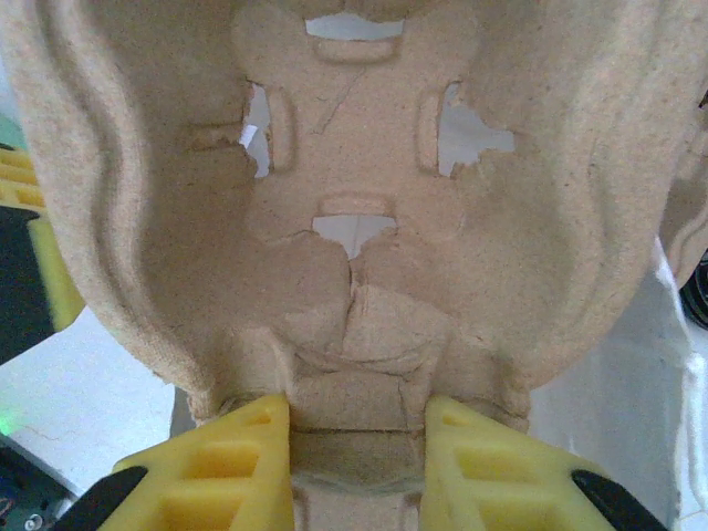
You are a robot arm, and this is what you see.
What's the length of the vector from point x=365, y=194 to the brown pulp cup carrier near x=354, y=188?
0.3 cm
What's the length of the vector from point x=65, y=229 to point x=43, y=481?
47.3 cm
What's the length of the vector from point x=615, y=241 to point x=538, y=139?
2.3 cm
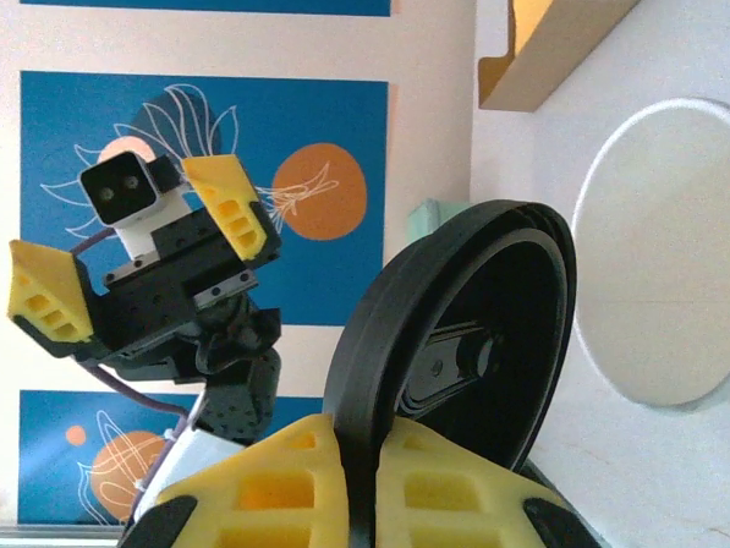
What's the length of the vector from the black lid near x=477, y=333 to point x=185, y=212?
26.3 cm
What's the length of the vector from point x=36, y=535 to point x=365, y=155?
85.2 cm
What's the length of the vector from point x=16, y=459 to point x=538, y=144?
95.0 cm
